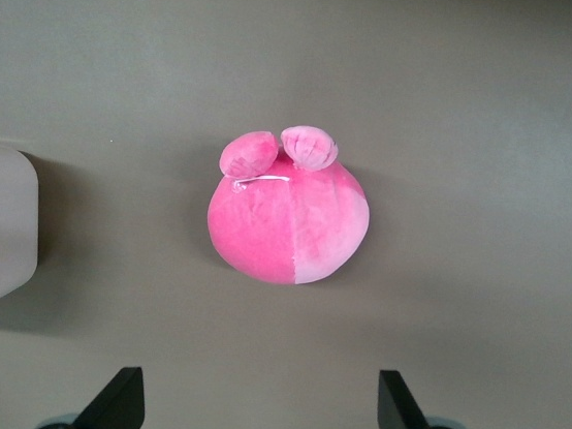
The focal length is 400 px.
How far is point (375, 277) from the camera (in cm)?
56.4
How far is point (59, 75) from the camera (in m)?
0.524
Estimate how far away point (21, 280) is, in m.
0.530
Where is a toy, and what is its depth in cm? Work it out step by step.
Location: (289, 217)
Opposite edges: (210, 205), (368, 205)
Apparent span = 368 − 210 = 158 px
Real span ≈ 17.9 cm
Distance = focal length × real span ÷ apparent span = 400 × 17.9 ÷ 158 = 45.3 cm
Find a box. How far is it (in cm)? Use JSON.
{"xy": [1, 233], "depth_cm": 46.0}
